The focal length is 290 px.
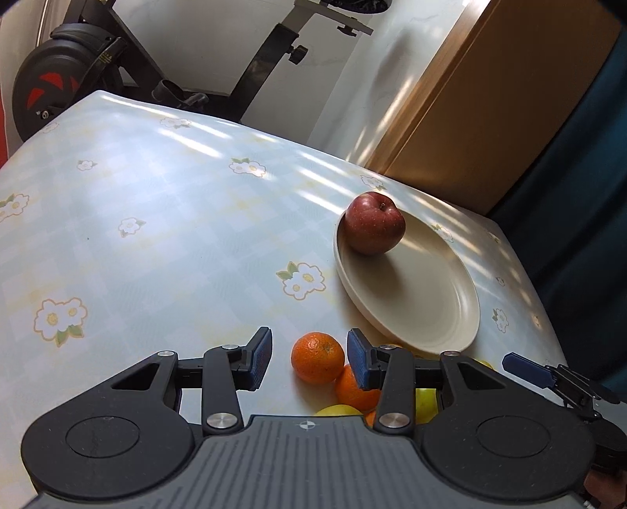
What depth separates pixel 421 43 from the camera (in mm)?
434

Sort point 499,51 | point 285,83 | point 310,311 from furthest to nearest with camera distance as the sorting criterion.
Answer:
point 285,83, point 499,51, point 310,311

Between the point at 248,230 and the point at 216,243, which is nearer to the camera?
the point at 216,243

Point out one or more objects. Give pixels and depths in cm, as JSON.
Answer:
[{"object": "cream plate", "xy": [431, 305], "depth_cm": 30.4}, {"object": "pale blue flowered cloth", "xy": [156, 234], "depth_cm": 22.7}, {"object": "red apple", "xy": [375, 224], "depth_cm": 26.4}]

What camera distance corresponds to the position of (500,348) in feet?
1.04

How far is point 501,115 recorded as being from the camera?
40.2 centimetres

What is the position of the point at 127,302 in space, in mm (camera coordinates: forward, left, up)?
(181, 131, -29)

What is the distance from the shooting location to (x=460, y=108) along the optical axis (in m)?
0.40

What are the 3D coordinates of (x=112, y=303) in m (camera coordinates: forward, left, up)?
(0.176, 0.142, -0.029)

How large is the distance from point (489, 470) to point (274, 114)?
1.12 m

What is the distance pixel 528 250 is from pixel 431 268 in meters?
0.43

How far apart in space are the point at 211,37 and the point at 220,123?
66.4 centimetres

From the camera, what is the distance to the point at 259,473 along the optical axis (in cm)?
4.5

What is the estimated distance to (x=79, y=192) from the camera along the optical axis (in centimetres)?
21.4

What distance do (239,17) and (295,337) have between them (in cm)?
98.8

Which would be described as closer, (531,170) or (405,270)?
(405,270)

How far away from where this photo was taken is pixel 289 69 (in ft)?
2.78

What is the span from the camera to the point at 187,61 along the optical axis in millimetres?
767
